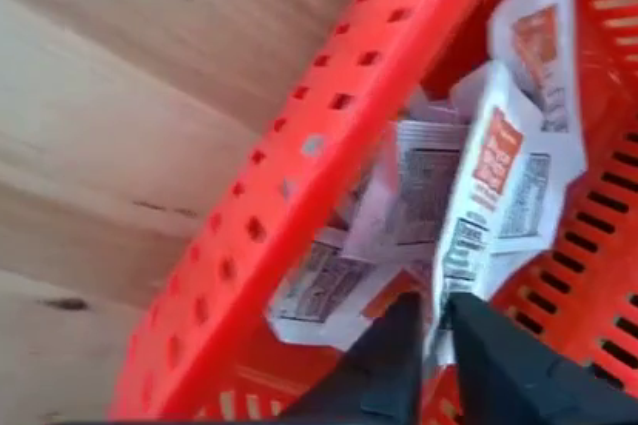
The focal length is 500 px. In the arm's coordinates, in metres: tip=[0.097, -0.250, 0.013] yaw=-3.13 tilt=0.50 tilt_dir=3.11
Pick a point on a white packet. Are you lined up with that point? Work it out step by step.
White packet: at (396, 222)
Spot straight below the gripper: (404, 282)
Gap right in the picture ≈ -0.004 m
Gap up in the picture ≈ 0.017 m
Picture right, in the arm's axes = (cos(yaw), sin(yaw)) = (cos(-3.13), sin(-3.13)) = (-1.000, -0.012)
Picture up, in the arm's axes = (-sin(yaw), cos(yaw)) = (0.012, -1.000)
Move = gap right · picture right + gap up · picture up = -0.004 · (-1.000, -0.012) + 0.017 · (0.012, -1.000) = (0.004, -0.017) m
New position = tip + move = (0.097, -0.250) + (0.004, -0.017) = (0.101, -0.267) m
Length of the move = √(0.004² + (-0.017)²) = 0.017 m
Lined up (within 0.02 m)? 0.017 < 0.02, so yes
